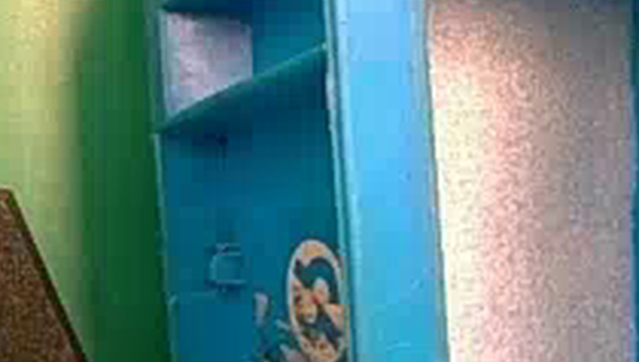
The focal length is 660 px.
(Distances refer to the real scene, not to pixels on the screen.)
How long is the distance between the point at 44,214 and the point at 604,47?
235 millimetres

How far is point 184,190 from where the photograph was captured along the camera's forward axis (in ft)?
0.630

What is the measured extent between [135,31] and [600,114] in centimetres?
19.5

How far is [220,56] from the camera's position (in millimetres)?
189

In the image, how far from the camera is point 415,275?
12.2 centimetres

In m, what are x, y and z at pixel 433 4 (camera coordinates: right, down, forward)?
(0.038, -0.061, 0.243)

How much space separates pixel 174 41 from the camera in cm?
18.5

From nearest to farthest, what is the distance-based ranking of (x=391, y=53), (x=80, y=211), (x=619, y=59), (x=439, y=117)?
(x=391, y=53) → (x=80, y=211) → (x=439, y=117) → (x=619, y=59)

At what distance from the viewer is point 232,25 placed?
0.623 ft

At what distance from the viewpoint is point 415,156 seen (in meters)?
0.123

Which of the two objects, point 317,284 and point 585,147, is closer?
point 317,284

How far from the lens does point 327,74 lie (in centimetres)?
11.8

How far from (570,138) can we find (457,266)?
7.8 centimetres

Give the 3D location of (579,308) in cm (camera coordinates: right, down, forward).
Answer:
(10.5, 5.3, 28.3)

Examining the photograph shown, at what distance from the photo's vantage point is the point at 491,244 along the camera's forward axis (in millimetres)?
256

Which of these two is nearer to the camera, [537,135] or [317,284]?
[317,284]

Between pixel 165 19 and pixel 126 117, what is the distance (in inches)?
1.32

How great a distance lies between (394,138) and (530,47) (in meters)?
0.170

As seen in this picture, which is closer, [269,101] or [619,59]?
[269,101]

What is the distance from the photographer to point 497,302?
0.843 ft

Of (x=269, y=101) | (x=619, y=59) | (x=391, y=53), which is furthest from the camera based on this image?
(x=619, y=59)

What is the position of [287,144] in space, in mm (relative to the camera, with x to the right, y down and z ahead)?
(-9, -9, 167)

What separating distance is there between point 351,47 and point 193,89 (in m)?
0.080
